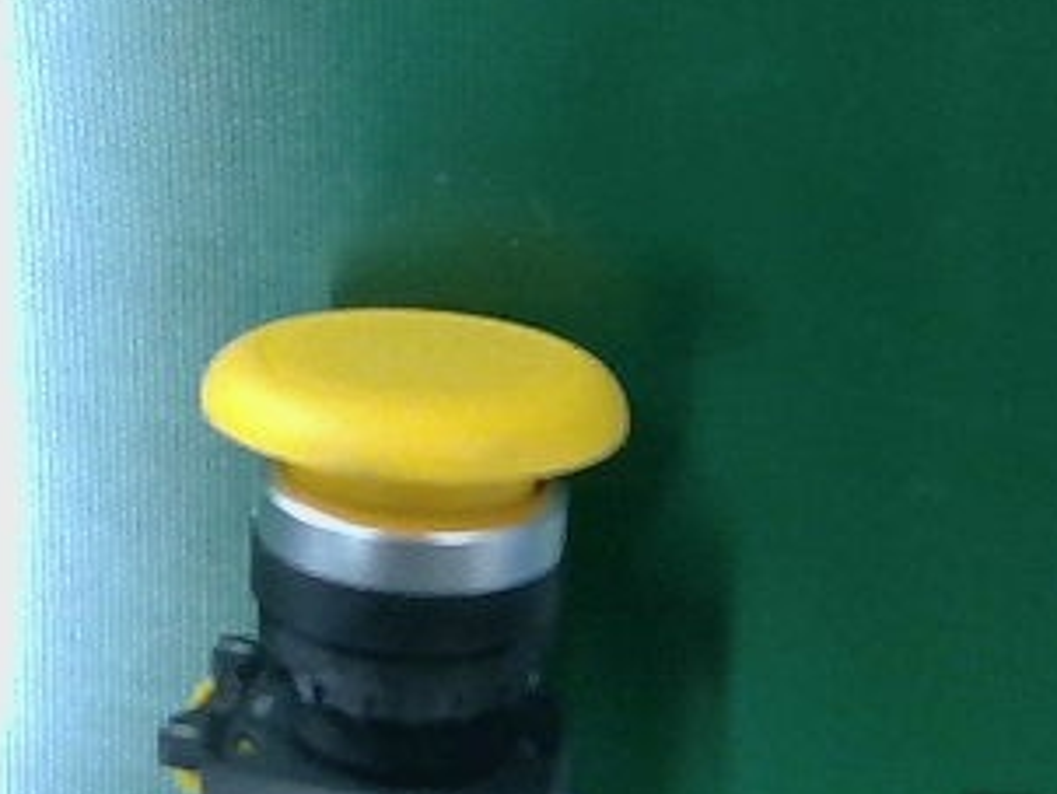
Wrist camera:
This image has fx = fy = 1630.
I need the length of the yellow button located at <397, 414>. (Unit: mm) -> 39 mm.
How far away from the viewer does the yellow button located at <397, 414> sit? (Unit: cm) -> 14.3 cm.
